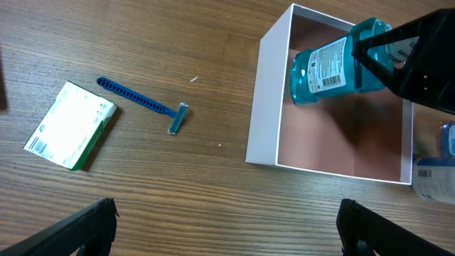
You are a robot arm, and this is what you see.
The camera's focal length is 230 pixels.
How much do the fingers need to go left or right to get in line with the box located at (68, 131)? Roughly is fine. Left 175 mm
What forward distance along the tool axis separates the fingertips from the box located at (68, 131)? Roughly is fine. Approx. 154 mm
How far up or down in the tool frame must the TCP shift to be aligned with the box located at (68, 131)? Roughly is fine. Down 42 mm
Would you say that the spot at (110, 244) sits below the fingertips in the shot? Yes
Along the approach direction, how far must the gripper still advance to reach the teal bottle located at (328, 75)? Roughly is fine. Approx. 204 mm
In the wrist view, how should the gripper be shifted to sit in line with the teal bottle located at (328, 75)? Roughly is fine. Right 120 mm, then up 8 mm
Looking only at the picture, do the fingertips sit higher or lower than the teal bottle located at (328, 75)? Lower
